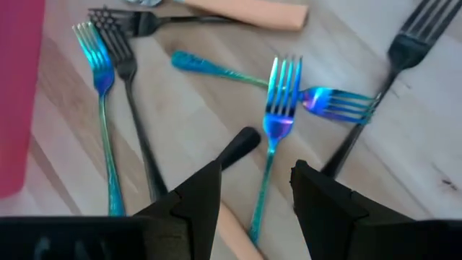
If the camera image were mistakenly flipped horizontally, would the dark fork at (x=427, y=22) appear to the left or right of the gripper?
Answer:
Left.
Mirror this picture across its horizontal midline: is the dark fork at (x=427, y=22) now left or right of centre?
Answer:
Right.
